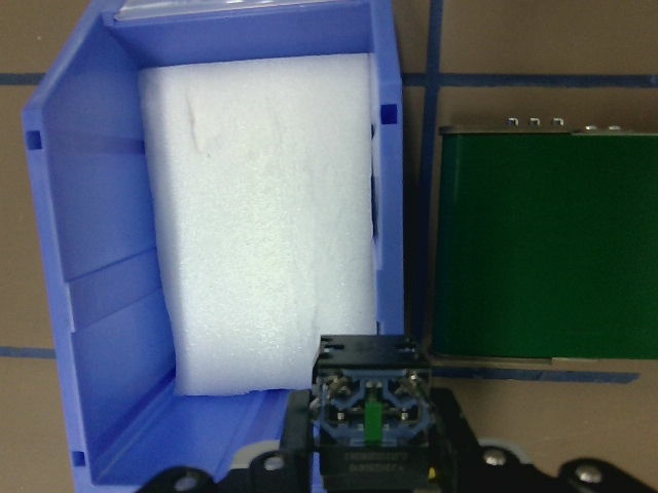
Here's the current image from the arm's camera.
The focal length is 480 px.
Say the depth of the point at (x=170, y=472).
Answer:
approximately 10.5 centimetres
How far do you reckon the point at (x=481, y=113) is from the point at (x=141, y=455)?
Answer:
approximately 34.7 centimetres
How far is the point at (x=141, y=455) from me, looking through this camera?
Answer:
approximately 31.5 centimetres
